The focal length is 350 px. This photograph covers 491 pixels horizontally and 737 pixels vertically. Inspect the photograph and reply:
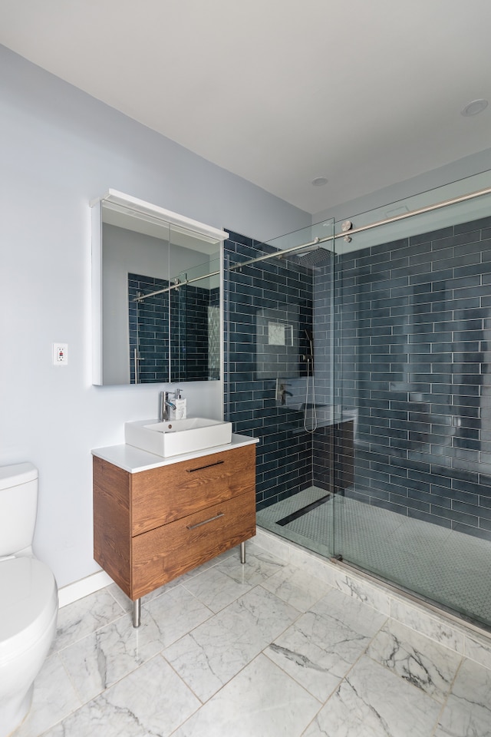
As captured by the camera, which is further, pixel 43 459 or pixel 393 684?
pixel 43 459

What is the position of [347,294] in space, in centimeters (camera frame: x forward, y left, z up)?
(235, -68, 49)

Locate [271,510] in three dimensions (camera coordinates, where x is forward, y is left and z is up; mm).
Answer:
(2521, -184, -1018)

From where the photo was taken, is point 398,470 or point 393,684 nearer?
point 393,684

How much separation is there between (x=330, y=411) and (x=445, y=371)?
73 cm

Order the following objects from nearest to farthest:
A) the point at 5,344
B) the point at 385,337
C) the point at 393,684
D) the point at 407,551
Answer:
the point at 393,684, the point at 5,344, the point at 407,551, the point at 385,337

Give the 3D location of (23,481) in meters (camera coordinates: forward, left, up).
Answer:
(1.50, 0.94, -0.48)

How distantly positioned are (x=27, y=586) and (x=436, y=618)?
1.64m

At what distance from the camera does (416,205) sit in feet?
6.39

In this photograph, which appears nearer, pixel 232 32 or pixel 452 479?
pixel 232 32

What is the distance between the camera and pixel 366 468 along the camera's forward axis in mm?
2307

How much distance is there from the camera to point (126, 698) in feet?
4.16

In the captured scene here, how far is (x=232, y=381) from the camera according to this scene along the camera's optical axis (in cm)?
258

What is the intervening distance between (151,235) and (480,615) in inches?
96.6

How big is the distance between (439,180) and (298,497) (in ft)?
8.06

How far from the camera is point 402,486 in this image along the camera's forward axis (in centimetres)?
222

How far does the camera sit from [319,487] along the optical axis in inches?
96.7

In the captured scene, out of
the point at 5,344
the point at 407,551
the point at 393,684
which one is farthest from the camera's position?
the point at 407,551

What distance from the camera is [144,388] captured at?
209 cm

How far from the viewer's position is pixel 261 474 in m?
2.62

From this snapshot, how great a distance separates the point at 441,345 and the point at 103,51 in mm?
2226

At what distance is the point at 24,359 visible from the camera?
1635mm

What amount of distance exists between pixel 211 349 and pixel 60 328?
953mm
